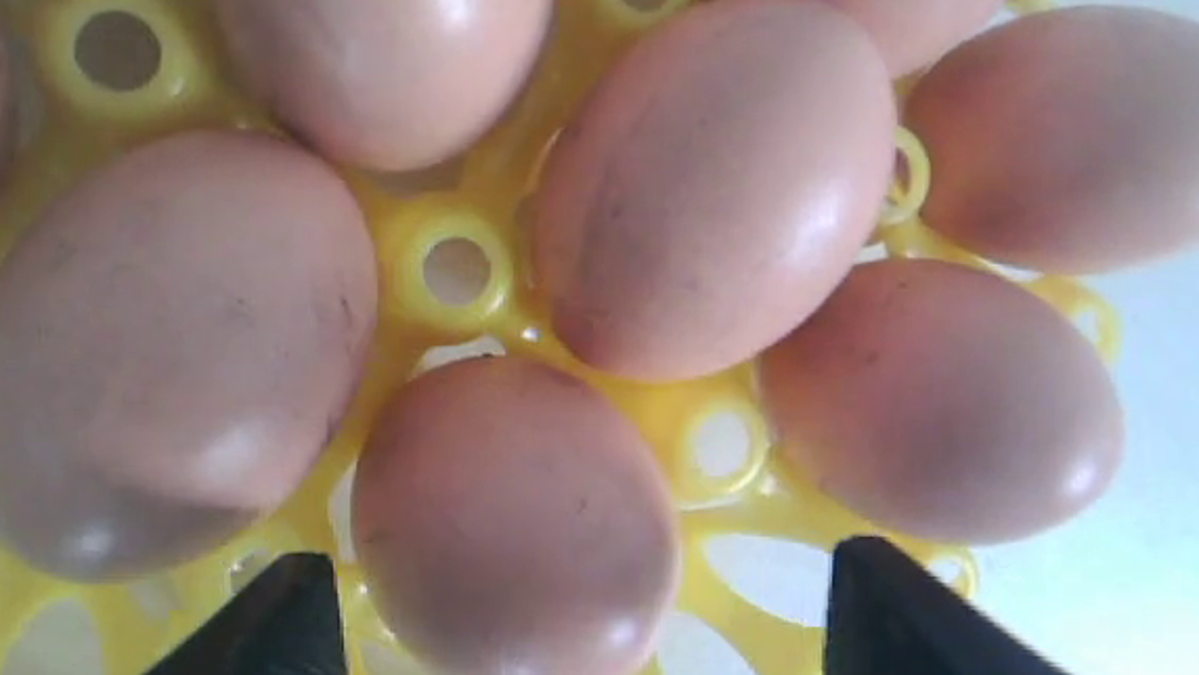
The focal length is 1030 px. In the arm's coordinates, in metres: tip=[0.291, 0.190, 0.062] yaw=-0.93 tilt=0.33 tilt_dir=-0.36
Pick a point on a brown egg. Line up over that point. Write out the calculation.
Brown egg: at (514, 512)
Spot straight below the gripper: (577, 617)
Error right in the image ≈ -0.008 m
Error up in the image ≈ 0.013 m
Image right, in the arm's axes = (cos(yaw), sin(yaw)) = (cos(-0.93), sin(-0.93)) = (0.598, -0.802)
Image up, in the arm's axes = (-sin(yaw), cos(yaw)) = (0.802, 0.598)
Move = error right · image right + error up · image up = -0.008 · (0.598, -0.802) + 0.013 · (0.802, 0.598) = (0.006, 0.014) m
Goal = tip + move = (0.291, 0.190) + (0.006, 0.014) = (0.297, 0.204) m
Distance to move = √(0.006² + 0.014²) = 0.015 m
Already lined up (within 0.02 m)? 0.015 < 0.02, so yes
